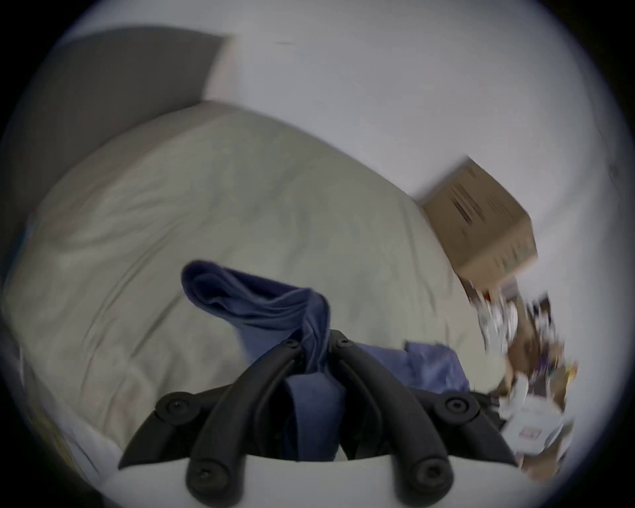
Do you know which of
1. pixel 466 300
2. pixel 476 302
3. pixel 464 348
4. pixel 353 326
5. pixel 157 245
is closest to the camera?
pixel 157 245

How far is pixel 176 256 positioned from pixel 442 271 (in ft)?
2.811

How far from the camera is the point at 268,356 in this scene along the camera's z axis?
7.9cm

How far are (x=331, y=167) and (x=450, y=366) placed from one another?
77.1 centimetres

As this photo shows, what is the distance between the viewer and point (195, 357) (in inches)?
6.96

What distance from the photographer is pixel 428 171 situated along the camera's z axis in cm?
98.7

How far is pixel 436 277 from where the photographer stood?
0.605m

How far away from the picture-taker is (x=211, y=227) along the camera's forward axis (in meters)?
0.296

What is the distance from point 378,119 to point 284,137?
51.6 cm

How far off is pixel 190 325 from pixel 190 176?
1.057 feet

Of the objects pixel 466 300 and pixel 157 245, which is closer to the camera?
pixel 157 245

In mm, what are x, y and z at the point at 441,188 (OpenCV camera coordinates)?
(821, -441, 1028)

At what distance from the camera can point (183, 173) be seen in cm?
32.8

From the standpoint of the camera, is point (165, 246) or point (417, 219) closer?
point (165, 246)

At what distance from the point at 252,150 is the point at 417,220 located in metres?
0.822

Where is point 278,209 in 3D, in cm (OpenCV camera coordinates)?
(-8.8, -10.2, 40.7)

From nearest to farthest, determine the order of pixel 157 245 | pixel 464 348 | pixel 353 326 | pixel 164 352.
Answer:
pixel 164 352, pixel 157 245, pixel 353 326, pixel 464 348

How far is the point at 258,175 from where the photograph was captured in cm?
44.7

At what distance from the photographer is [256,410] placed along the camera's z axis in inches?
1.79

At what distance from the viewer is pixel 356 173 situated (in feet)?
2.708

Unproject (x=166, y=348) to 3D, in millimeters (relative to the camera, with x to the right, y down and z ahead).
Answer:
(-185, 115, 162)

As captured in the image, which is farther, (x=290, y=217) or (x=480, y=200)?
(x=480, y=200)

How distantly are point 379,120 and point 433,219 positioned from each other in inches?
26.62
